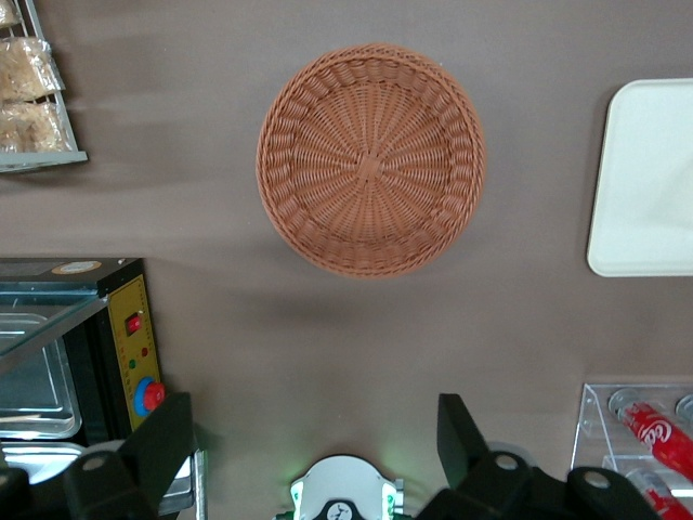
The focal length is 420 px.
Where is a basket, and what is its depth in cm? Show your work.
Pixel: (371, 151)
Endpoints: (370, 44), (370, 277)
Size in the image = 277 − 44 = 233 px
True size ≈ 29.0 cm
Distance = focal length × true size / size in the image = 420 × 29.0 / 233 = 52.3 cm
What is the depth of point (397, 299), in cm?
64.6
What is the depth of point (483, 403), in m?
0.693
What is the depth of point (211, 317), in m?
0.670
